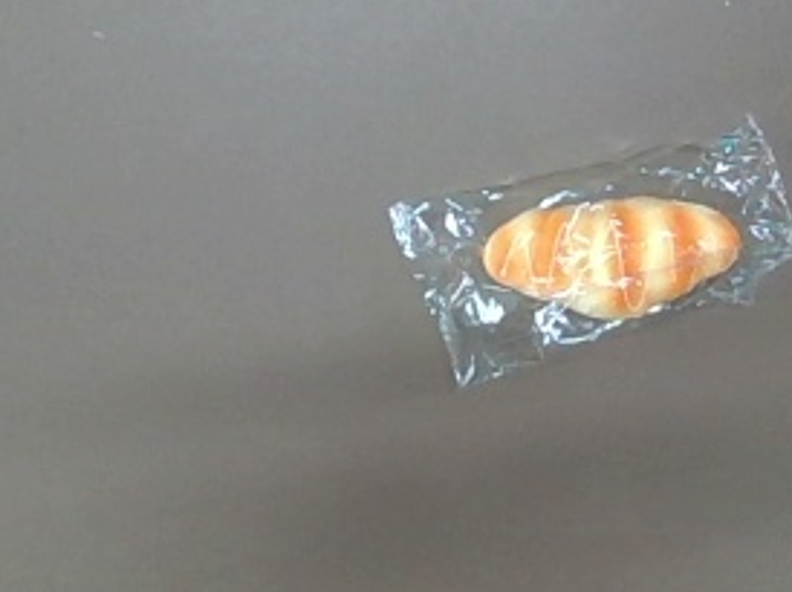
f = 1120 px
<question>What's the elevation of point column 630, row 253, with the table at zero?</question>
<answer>Point column 630, row 253 is 0.023 m above the table.</answer>
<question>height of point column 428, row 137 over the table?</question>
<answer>Relative to the table, the height of point column 428, row 137 is 0.000 m.</answer>
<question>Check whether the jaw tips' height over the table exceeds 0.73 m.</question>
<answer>no</answer>
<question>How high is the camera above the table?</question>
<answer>The lens's height over the table is 0.605 m.</answer>
